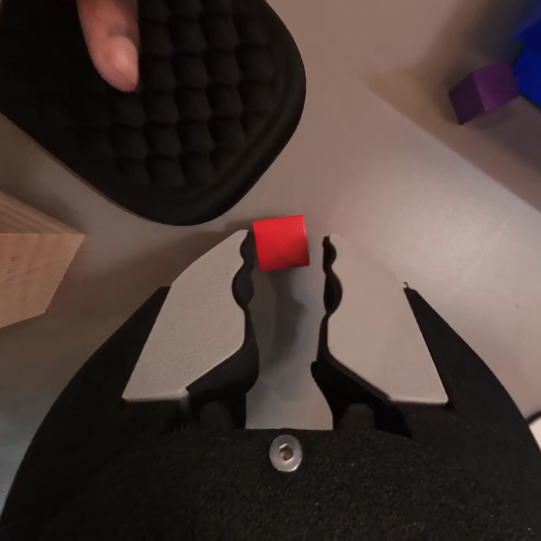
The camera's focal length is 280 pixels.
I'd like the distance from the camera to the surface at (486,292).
163 mm
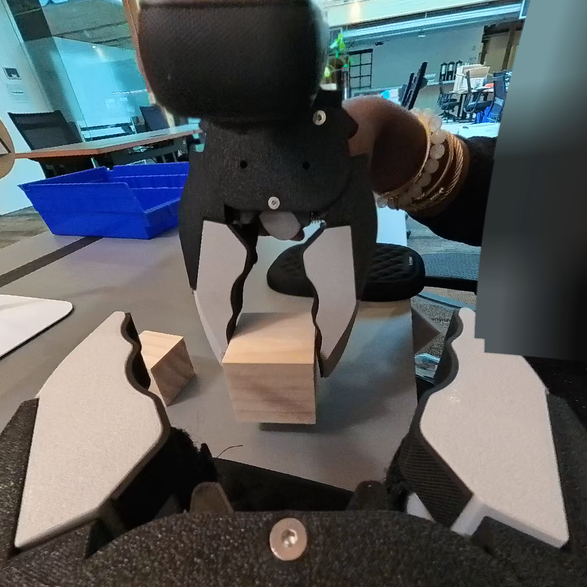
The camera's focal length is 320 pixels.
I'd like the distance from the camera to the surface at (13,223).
3778 mm
